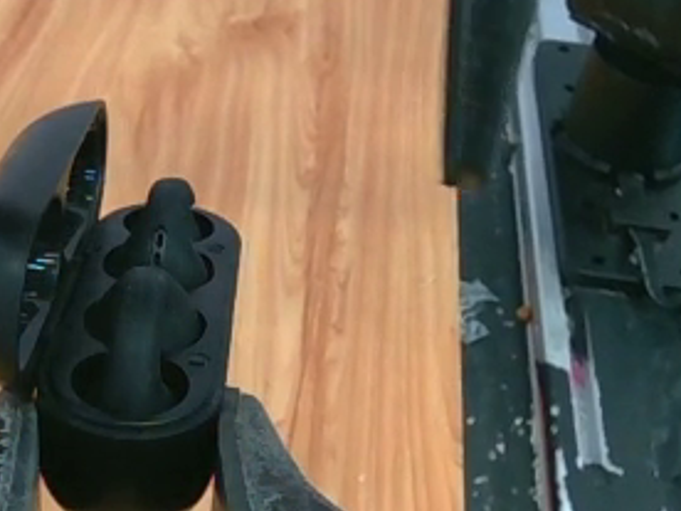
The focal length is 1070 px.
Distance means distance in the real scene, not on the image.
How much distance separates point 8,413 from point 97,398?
0.011 meters

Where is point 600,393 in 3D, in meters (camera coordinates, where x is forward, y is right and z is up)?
(0.475, 0.106, -0.059)

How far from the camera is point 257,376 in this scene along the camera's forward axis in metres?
0.450

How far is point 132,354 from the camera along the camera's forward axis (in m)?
0.129

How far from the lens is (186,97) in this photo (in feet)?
1.916

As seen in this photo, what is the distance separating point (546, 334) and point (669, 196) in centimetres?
11.5

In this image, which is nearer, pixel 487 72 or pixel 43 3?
pixel 487 72

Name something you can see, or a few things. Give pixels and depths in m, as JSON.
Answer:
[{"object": "small black oval case", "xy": [127, 339], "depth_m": 0.130}]

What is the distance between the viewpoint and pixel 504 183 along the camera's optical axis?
59.6 cm

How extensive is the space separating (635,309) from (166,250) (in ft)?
1.299

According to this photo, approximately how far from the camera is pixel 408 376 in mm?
464

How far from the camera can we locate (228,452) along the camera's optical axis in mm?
119

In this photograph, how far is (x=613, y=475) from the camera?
445mm

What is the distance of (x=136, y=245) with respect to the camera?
14.9cm

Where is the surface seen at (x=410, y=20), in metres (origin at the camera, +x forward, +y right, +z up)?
(0.672, 0.039, 0.142)

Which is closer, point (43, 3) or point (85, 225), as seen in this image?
point (85, 225)

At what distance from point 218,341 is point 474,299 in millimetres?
388
